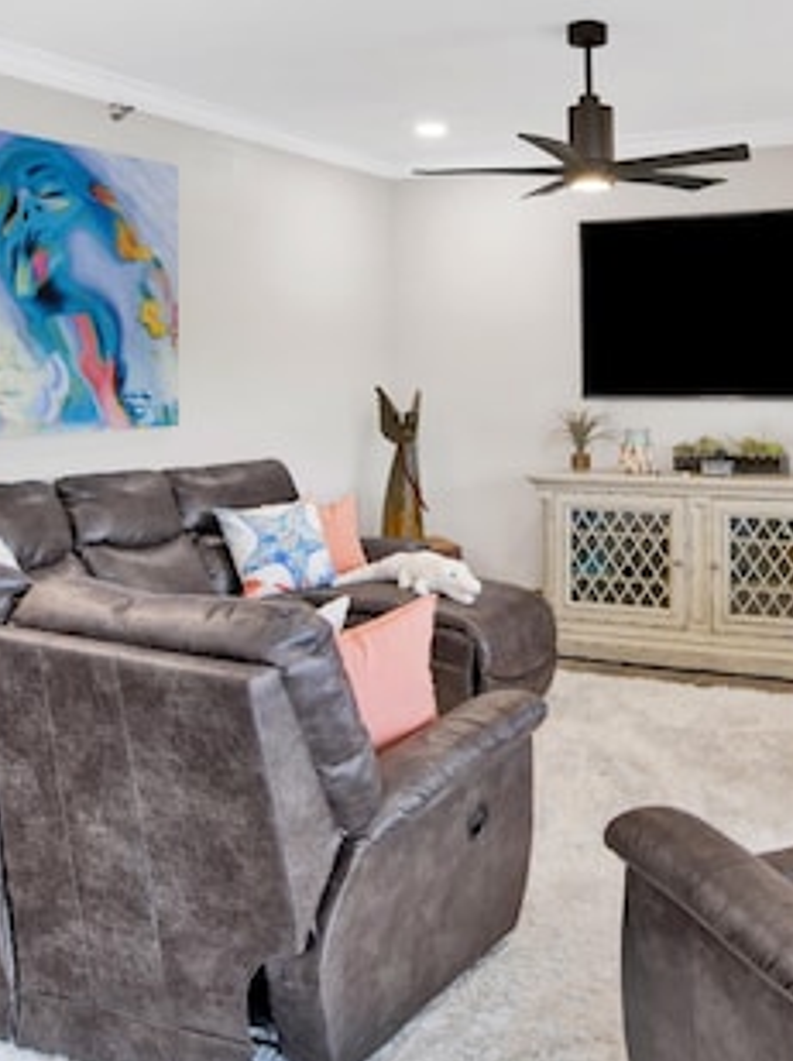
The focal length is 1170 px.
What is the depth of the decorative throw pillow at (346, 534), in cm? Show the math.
Opposite edges: (334, 498), (353, 571)
Real size ≈ 32.4 cm
Size in the image = √((353 − 334)² + (571 − 498)²) = 75 px
Depth = focal length × real size ÷ size in the image = 1170 × 32.4 ÷ 75 = 505.4 cm
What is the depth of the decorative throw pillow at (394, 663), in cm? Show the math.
Opposite edges: (387, 611), (387, 747)
Real size ≈ 29.0 cm
Size in the image = 747 − 611 = 136 px
Depth = focal length × real size ÷ size in the image = 1170 × 29.0 ÷ 136 = 249.5 cm
